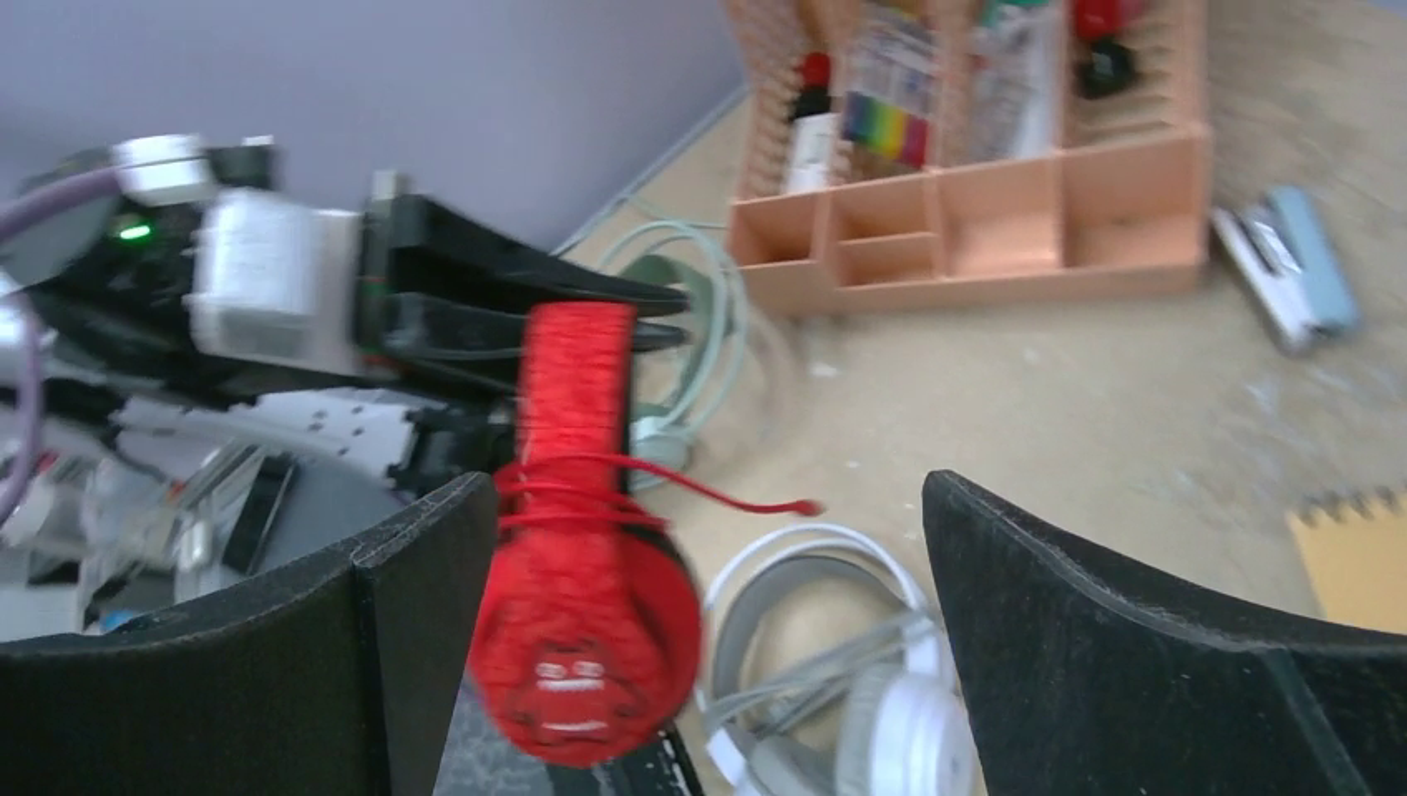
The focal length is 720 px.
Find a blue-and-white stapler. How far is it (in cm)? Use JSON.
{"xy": [1273, 236], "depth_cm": 44.9}
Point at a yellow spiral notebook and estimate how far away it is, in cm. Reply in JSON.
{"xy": [1346, 526], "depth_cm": 39.4}
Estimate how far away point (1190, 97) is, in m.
0.481
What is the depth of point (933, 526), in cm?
14.3
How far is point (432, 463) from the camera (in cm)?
58.0
